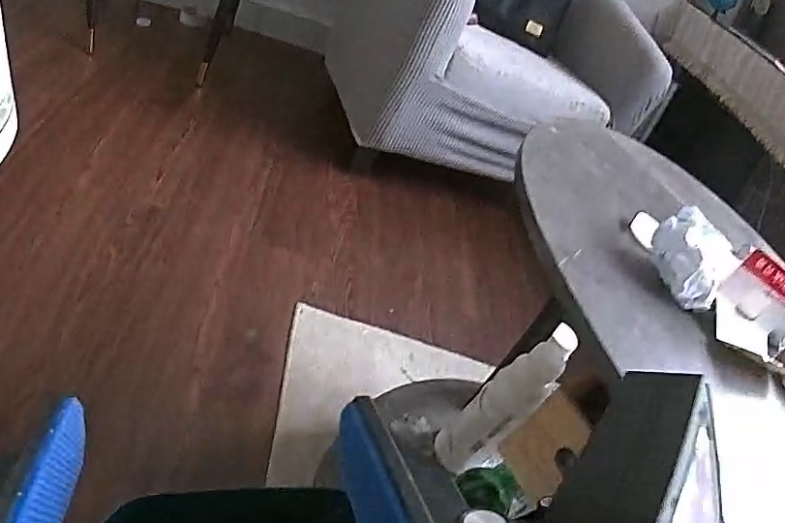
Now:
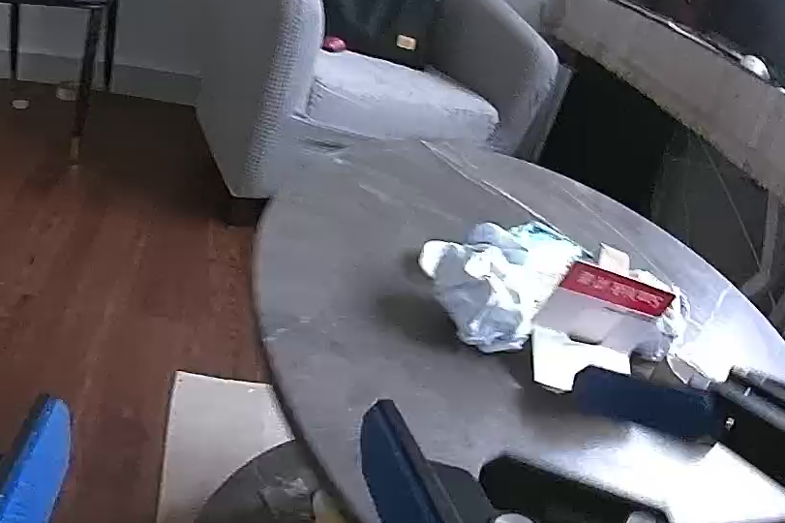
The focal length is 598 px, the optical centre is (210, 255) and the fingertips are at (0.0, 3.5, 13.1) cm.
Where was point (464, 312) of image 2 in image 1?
[682, 271]
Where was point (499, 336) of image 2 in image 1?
[699, 296]
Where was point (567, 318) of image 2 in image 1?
[739, 293]
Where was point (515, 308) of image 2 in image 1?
[710, 277]
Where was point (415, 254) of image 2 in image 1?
[627, 221]
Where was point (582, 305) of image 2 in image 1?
[751, 285]
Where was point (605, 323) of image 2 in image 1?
[760, 304]
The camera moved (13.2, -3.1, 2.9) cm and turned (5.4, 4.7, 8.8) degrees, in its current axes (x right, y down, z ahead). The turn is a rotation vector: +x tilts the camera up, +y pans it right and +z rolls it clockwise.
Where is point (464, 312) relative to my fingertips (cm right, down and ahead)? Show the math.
In image 1: (682, 271)
Lens distortion: too large to triangulate
Depth by eye ≈ 26.0 cm
Right of the camera ≈ 11.8 cm
Down from the camera ≈ 2.6 cm
From the fingertips = (right, down, depth) − fingertips = (11.8, 2.6, 26.0) − (0.0, 3.5, 13.1) = (11.8, -0.9, 12.9) cm
Between the fingers? no
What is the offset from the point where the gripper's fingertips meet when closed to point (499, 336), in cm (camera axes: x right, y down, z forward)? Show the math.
In image 1: (699, 296)
Lens distortion: too large to triangulate
Depth by eye ≈ 25.9 cm
Right of the camera ≈ 13.8 cm
Down from the camera ≈ 3.8 cm
From the fingertips = (right, down, depth) − fingertips = (13.8, 3.8, 25.9) − (0.0, 3.5, 13.1) = (13.8, 0.3, 12.8) cm
Between the fingers? no
